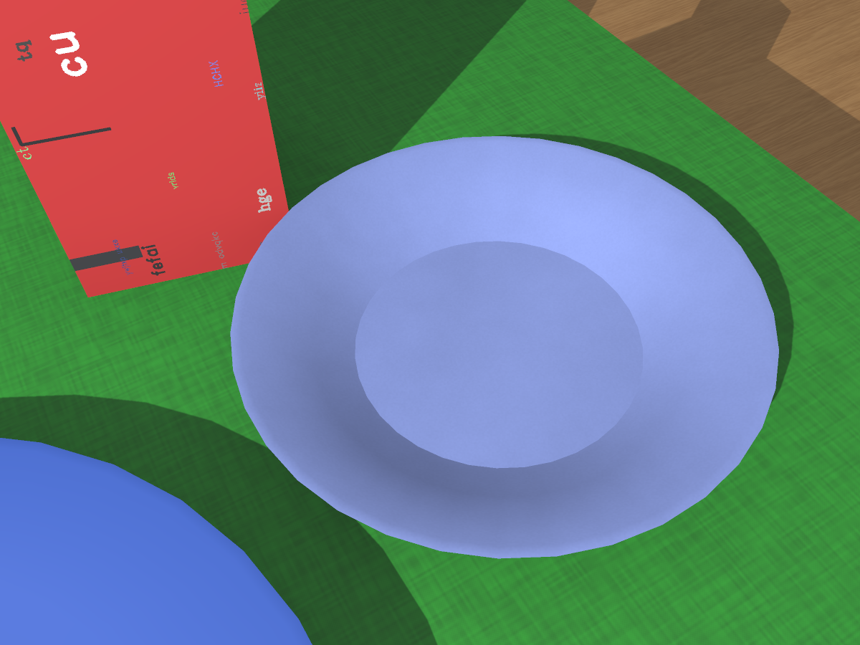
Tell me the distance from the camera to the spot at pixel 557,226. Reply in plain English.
That's 0.297 m.
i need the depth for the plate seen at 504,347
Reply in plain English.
0.269 m.
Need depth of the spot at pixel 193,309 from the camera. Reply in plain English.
The spot at pixel 193,309 sits about 0.287 m away.
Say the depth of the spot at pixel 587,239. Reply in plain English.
I'd estimate 0.293 m.
